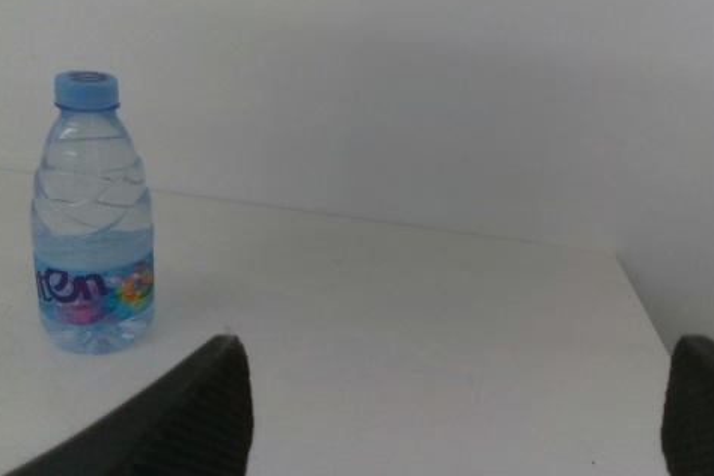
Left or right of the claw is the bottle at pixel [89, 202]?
From what I can see, left.
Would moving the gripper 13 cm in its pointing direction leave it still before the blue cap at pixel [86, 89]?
Yes.
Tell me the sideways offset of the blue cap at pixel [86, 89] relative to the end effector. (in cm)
18.7 cm to the left or so.
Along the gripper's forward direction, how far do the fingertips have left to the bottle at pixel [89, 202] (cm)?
25.4 cm ahead.
